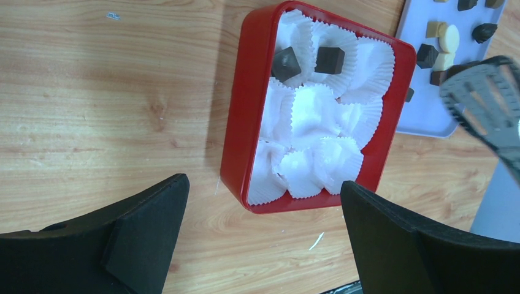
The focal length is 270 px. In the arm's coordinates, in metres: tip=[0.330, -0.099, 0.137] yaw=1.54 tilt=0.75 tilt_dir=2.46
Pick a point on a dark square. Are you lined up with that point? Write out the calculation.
Dark square: at (331, 54)
Going straight down, the gripper lands at: (200, 134)
Error right in the picture ≈ 0.132 m
Error up in the picture ≈ 0.077 m
Picture right, in the arm's axes = (cos(yaw), sin(yaw)) = (cos(1.54), sin(1.54)) = (0.031, 1.000)
Picture up, in the arm's axes = (-sin(yaw), cos(yaw)) = (-1.000, 0.031)
Move = error right × picture right + error up × picture up = 0.132 × (0.031, 1.000) + 0.077 × (-1.000, 0.031) = (-0.073, 0.134) m
Goal = tip + move = (0.330, -0.099) + (-0.073, 0.134) = (0.257, 0.035) m
Distance to move = √((-0.073)² + 0.134²) = 0.153 m
Lined up (within 0.02 m)? 0.153 ≥ 0.02, so no
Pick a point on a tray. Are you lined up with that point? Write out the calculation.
Tray: at (427, 120)
Going straight down, the gripper lands at: (200, 134)
Error right in the picture ≈ 0.372 m
Error up in the picture ≈ -0.015 m, after correcting for the viewing angle (in raw pixels, the point is above the landing spot)
Picture right, in the arm's axes = (cos(yaw), sin(yaw)) = (cos(1.54), sin(1.54)) = (0.031, 1.000)
Picture up, in the arm's axes = (-sin(yaw), cos(yaw)) = (-1.000, 0.031)
Move = error right × picture right + error up × picture up = 0.372 × (0.031, 1.000) + (-0.015) × (-1.000, 0.031) = (0.027, 0.372) m
Goal = tip + move = (0.330, -0.099) + (0.027, 0.372) = (0.357, 0.273) m
Distance to move = √(0.027² + 0.372²) = 0.373 m
Lined up (within 0.02 m)? 0.373 ≥ 0.02, so no
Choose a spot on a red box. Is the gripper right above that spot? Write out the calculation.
Red box: at (262, 18)
Going straight down, the gripper lands at: (200, 134)
Error right in the picture ≈ 0.042 m
Error up in the picture ≈ 0.100 m
Picture right, in the arm's axes = (cos(yaw), sin(yaw)) = (cos(1.54), sin(1.54)) = (0.031, 1.000)
Picture up, in the arm's axes = (-sin(yaw), cos(yaw)) = (-1.000, 0.031)
Move = error right × picture right + error up × picture up = 0.042 × (0.031, 1.000) + 0.100 × (-1.000, 0.031) = (-0.099, 0.045) m
Goal = tip + move = (0.330, -0.099) + (-0.099, 0.045) = (0.231, -0.054) m
Distance to move = √((-0.099)² + 0.045²) = 0.109 m
Lined up (within 0.02 m)? 0.109 ≥ 0.02, so no
